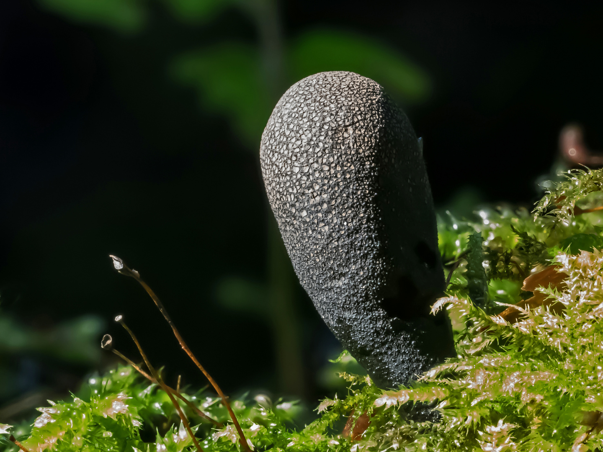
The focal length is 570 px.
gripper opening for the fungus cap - 1.9 cm
